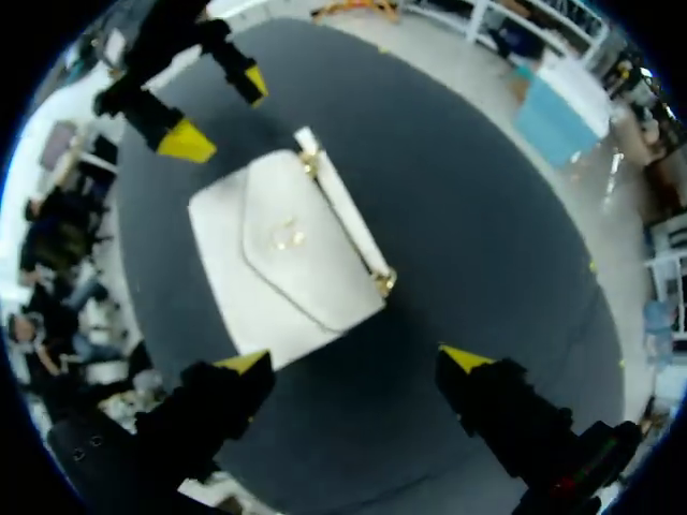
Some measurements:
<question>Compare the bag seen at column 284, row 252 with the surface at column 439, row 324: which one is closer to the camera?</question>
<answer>I'd say the bag seen at column 284, row 252.</answer>
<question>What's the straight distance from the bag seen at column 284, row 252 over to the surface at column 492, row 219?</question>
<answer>Best guess: 243 mm.</answer>
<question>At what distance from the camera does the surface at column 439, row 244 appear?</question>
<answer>Looks like 243 mm.</answer>
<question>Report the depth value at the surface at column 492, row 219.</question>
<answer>Roughly 245 mm.</answer>
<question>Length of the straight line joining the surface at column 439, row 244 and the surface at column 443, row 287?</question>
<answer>Roughly 48 mm in a straight line.</answer>
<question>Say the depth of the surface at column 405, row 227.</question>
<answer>Roughly 248 mm.</answer>
